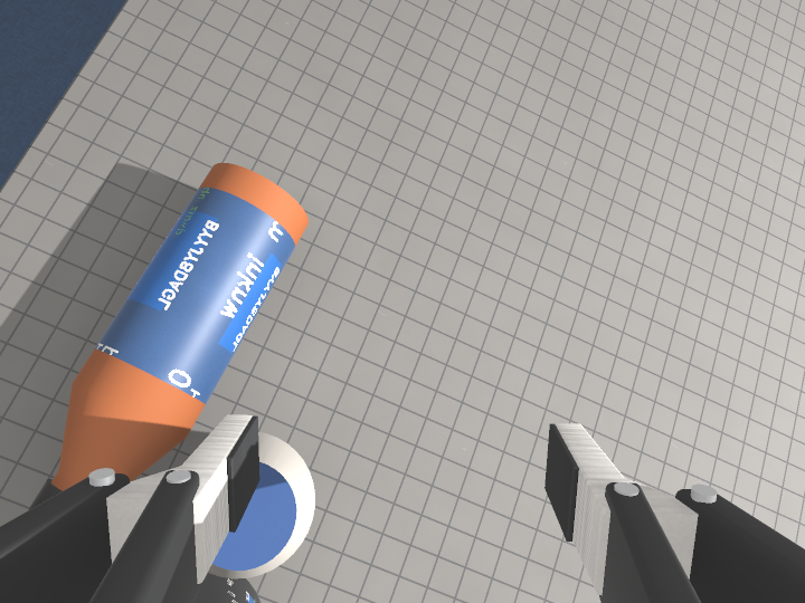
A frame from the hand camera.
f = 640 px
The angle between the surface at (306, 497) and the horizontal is 68 degrees.
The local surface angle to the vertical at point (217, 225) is 79 degrees.
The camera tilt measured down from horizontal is 71 degrees.
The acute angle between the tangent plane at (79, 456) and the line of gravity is 61 degrees.
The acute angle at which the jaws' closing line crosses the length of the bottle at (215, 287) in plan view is 66 degrees.
